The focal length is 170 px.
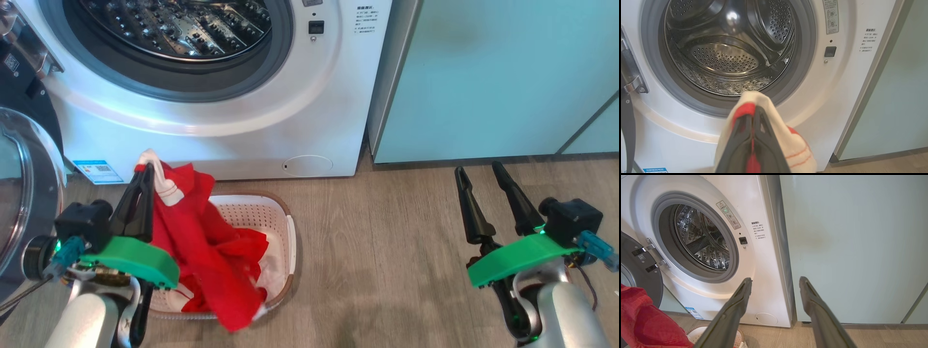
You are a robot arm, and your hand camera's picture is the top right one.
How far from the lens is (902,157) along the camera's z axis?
2.512 feet

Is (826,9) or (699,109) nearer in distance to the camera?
(826,9)

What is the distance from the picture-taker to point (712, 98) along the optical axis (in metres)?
0.435

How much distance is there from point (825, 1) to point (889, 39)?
6.75 inches

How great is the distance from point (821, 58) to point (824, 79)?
0.188ft

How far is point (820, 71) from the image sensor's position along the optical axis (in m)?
0.403

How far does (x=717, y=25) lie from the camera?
606 millimetres

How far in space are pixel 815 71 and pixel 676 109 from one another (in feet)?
1.110

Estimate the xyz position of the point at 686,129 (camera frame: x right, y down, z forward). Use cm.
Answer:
(-22.9, 11.2, 41.6)

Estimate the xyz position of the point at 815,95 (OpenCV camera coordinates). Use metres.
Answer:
(0.102, 0.022, 0.438)

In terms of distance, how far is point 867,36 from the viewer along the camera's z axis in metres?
0.357

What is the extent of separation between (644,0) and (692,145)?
1.146 feet

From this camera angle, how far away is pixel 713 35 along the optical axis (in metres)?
0.624

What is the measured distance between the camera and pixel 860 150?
1.995ft

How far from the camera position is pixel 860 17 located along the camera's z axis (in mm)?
333

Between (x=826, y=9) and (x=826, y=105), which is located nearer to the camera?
(x=826, y=9)

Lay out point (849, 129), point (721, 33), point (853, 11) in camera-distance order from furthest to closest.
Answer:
point (721, 33) → point (849, 129) → point (853, 11)

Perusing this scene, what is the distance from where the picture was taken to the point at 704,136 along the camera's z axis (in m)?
0.437

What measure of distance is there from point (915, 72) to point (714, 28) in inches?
24.59

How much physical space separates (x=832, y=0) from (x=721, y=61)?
0.467 metres

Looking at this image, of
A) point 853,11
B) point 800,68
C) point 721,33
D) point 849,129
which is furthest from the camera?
point 721,33

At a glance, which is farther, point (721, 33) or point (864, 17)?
point (721, 33)

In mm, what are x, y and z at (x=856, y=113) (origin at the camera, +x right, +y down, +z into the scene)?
(229, 78, 500)
